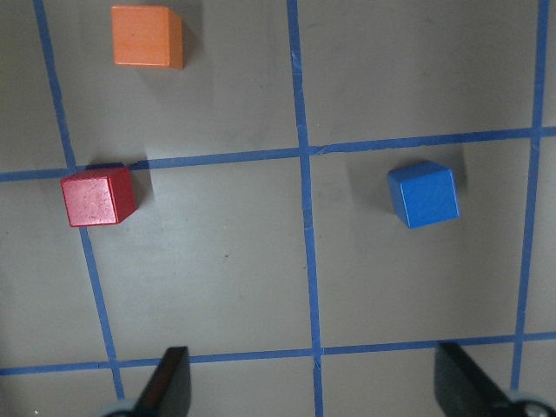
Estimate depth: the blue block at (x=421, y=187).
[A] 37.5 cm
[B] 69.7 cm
A
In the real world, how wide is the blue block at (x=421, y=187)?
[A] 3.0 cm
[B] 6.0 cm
B
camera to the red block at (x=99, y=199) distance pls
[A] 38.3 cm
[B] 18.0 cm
A
